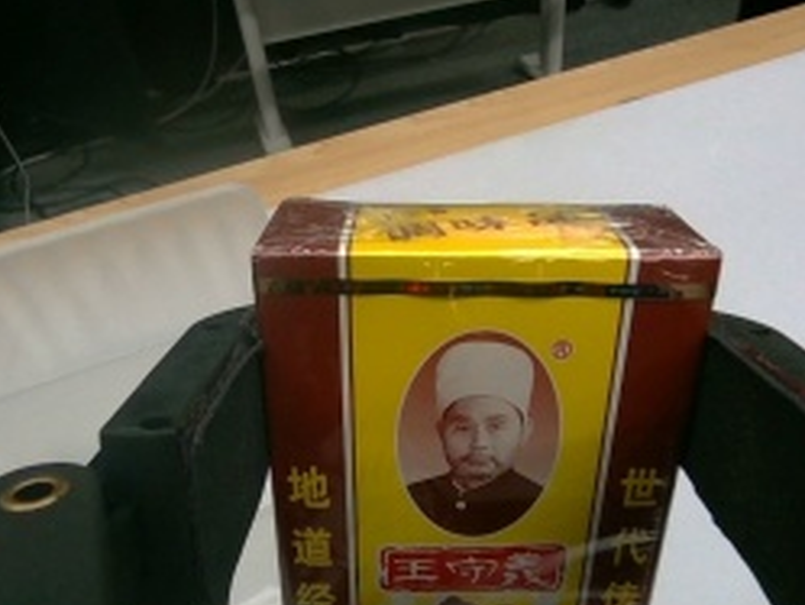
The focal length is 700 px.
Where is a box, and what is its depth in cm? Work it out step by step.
Pixel: (486, 328)
Edge pixels: (273, 452), (677, 452)
Apparent size = 677 - 273 = 404 px
True size ≈ 5.3 cm
Depth = focal length · true size / apparent size = 700 · 5.3 / 404 = 9.2 cm
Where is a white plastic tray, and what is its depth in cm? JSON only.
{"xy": [27, 331], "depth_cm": 26.0}
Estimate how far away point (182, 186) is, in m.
0.444
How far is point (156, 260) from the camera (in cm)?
26.2
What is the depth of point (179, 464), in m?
0.066
